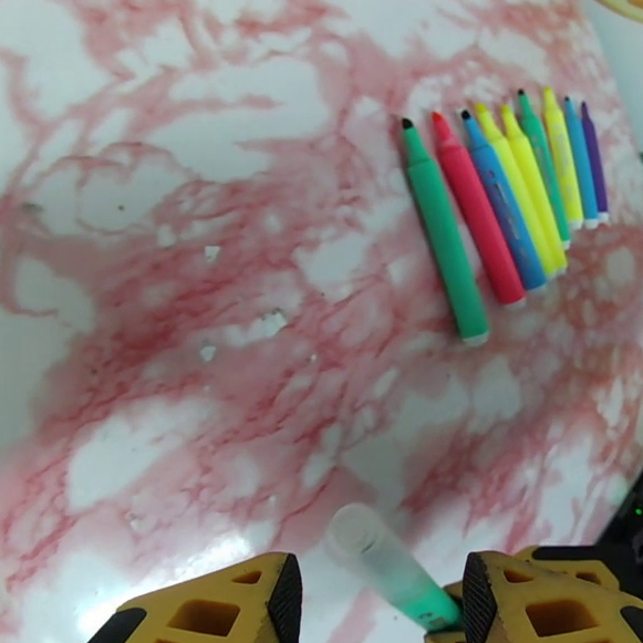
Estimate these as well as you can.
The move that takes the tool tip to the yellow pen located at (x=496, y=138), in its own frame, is 7 cm right, 7 cm up and 23 cm forward.
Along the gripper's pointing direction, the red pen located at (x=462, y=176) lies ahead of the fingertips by 20 cm.
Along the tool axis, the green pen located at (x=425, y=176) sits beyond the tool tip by 18 cm.
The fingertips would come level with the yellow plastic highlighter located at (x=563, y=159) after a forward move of 29 cm.
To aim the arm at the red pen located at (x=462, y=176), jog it 4 cm right and 5 cm up.
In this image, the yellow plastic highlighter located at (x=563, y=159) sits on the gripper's right.
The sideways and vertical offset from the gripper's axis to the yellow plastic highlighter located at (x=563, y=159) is 14 cm right and 6 cm up.
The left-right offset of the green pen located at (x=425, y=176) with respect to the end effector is 2 cm right.
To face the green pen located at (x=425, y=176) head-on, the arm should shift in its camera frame up.
